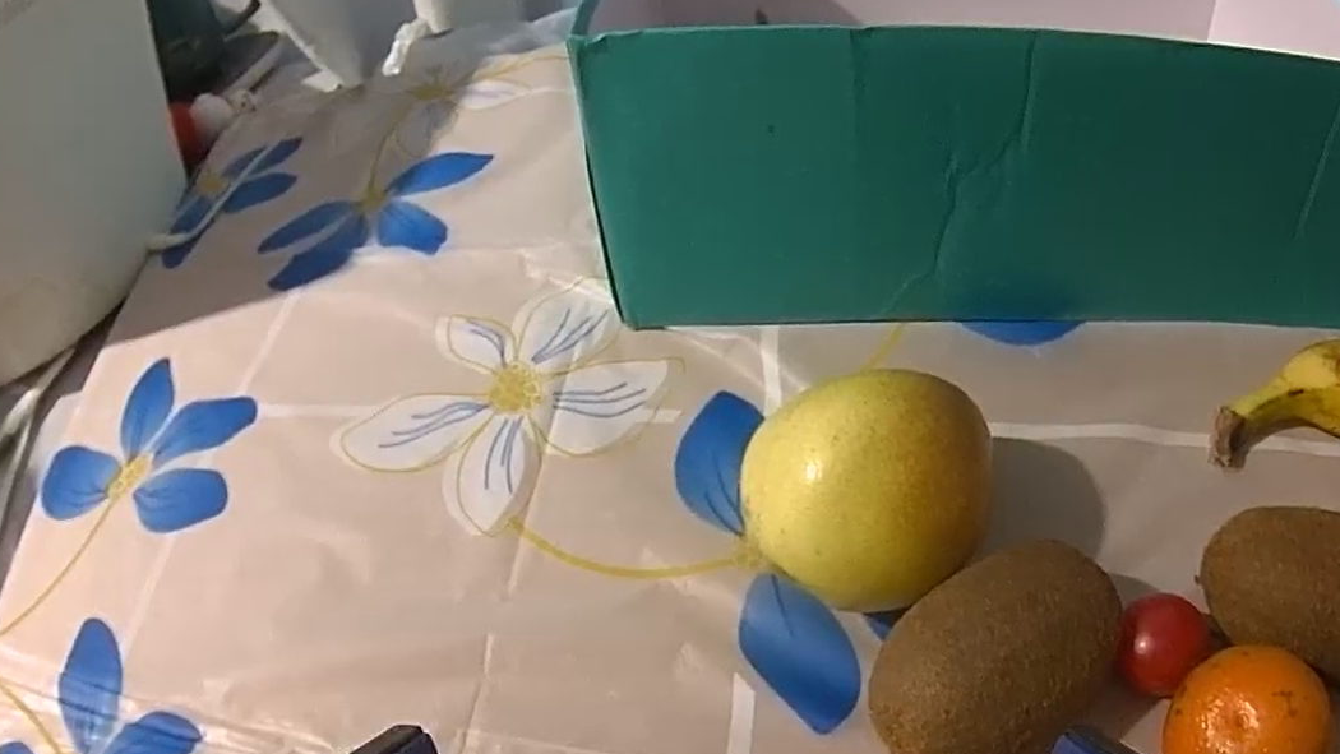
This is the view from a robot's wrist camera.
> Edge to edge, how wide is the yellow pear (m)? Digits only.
0.060
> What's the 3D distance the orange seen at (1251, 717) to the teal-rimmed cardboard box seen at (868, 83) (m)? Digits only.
0.188
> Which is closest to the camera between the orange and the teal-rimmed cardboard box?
orange
